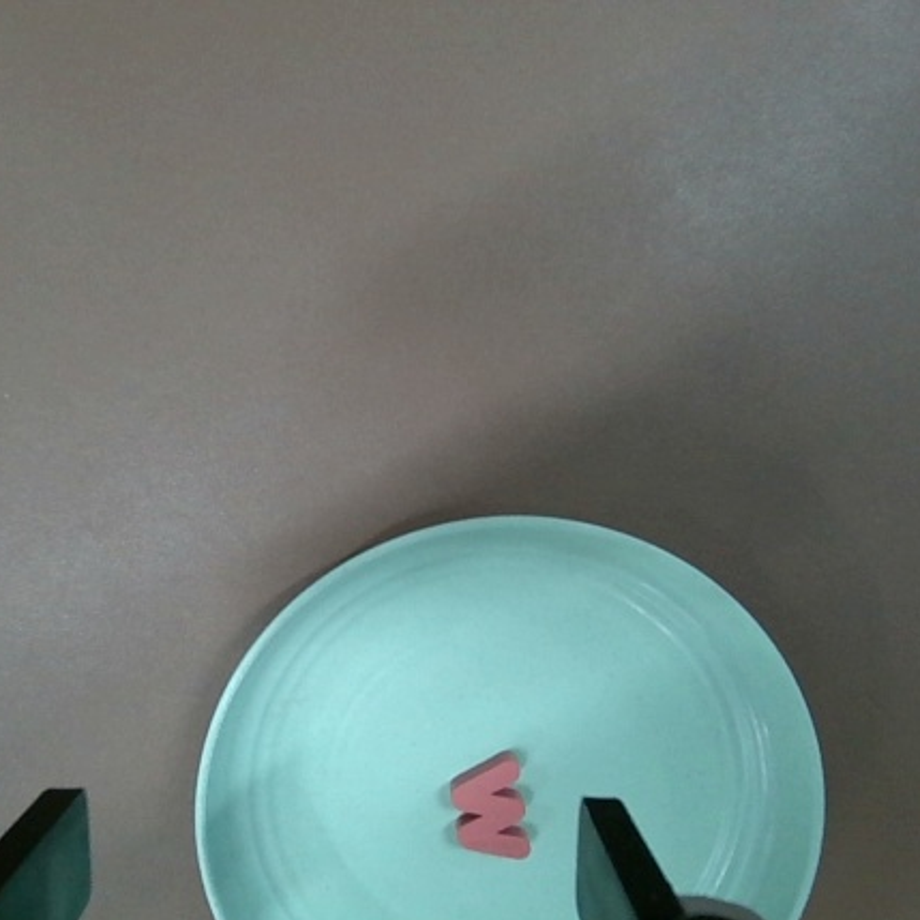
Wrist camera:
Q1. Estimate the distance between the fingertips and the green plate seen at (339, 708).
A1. About 116 millimetres.

